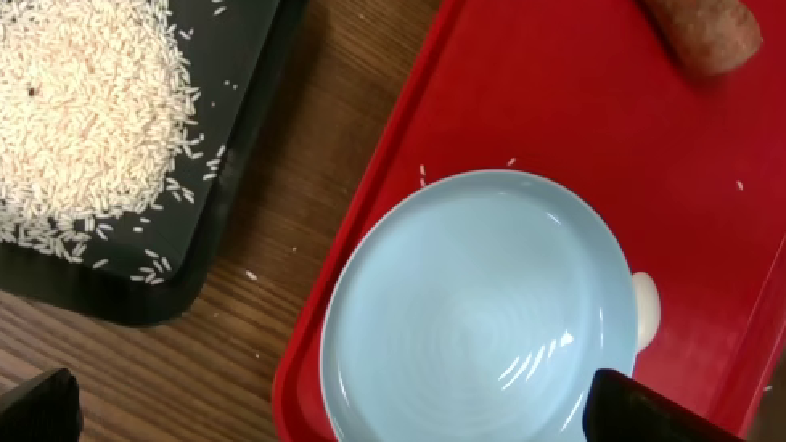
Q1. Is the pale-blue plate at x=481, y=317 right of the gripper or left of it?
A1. right

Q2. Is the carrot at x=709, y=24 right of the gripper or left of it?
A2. right

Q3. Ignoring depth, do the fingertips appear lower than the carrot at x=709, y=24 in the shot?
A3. yes

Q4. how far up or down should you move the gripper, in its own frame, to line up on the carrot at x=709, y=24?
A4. 4.0 centimetres up

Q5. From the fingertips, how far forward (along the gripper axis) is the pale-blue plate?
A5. ~16.5 centimetres

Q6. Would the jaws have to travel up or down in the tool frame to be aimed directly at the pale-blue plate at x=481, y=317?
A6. down

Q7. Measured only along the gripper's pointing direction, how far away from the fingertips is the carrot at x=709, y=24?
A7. ~22.4 centimetres

